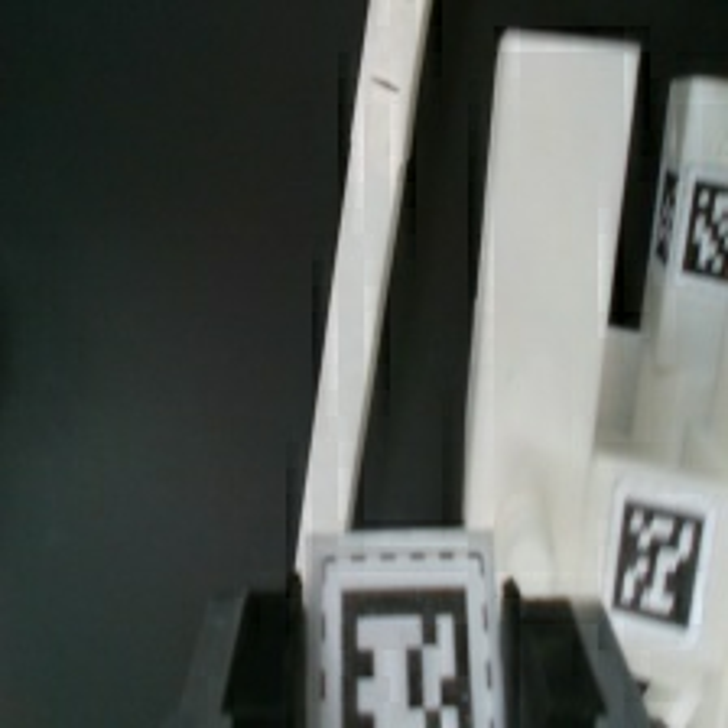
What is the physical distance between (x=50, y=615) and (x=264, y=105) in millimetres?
235

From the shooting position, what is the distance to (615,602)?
146 mm

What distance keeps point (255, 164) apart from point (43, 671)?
0.800 feet

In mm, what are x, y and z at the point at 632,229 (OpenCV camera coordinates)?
(115, -32, 225)

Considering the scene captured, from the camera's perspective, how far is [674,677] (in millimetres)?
147

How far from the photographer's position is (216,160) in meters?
0.258

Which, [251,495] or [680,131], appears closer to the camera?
[680,131]

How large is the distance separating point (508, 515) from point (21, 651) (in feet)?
1.118

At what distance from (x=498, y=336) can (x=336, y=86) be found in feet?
0.434

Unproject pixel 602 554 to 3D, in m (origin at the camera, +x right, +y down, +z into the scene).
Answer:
(0.066, 0.031, 0.145)

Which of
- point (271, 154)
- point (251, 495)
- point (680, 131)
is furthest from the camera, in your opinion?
point (251, 495)

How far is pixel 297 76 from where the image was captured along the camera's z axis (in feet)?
0.797

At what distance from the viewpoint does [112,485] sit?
0.990 feet

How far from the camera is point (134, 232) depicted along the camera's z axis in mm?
273

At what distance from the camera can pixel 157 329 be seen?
0.280 meters

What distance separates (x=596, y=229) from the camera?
12.9cm

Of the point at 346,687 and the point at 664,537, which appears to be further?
the point at 664,537

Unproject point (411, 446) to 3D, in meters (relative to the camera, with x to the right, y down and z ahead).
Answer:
(0.021, 0.026, 0.261)

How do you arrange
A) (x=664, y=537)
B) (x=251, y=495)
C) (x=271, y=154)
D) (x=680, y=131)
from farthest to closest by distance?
(x=251, y=495) → (x=271, y=154) → (x=680, y=131) → (x=664, y=537)

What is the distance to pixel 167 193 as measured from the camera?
0.873 ft

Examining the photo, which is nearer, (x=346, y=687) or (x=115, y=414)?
(x=346, y=687)

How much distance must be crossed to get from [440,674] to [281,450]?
20.1 cm

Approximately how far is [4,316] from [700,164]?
352 millimetres
